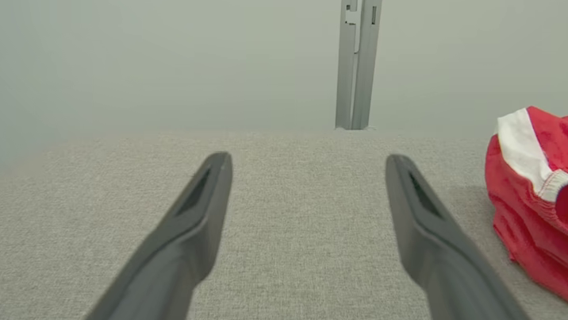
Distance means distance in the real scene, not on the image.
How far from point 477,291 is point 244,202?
0.32m

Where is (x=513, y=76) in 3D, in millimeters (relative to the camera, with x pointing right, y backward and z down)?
(508, -827, -185)

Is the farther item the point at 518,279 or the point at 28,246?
the point at 28,246

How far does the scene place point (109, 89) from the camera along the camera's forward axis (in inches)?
32.87

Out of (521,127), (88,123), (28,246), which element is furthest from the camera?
(88,123)

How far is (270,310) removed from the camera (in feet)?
0.89

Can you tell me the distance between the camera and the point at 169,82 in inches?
32.63

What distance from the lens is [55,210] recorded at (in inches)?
14.94

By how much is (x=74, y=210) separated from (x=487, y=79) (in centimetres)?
82.5

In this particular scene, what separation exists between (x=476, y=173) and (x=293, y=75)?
489mm

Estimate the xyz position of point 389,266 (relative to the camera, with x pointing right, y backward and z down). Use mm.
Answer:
(82, -301, 82)

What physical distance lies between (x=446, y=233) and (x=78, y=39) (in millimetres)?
877

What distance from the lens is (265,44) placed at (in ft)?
2.60

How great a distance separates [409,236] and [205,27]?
2.520 ft

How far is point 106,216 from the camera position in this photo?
366mm

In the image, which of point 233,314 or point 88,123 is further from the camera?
point 88,123

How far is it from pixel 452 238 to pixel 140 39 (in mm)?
822

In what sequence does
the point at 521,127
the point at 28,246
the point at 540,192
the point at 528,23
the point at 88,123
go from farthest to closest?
the point at 88,123, the point at 528,23, the point at 28,246, the point at 521,127, the point at 540,192

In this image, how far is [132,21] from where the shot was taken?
0.77m

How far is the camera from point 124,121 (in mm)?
868

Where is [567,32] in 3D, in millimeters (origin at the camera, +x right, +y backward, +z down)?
(605, -782, -271)

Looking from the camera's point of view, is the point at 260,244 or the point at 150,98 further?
the point at 150,98

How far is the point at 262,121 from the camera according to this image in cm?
87.5
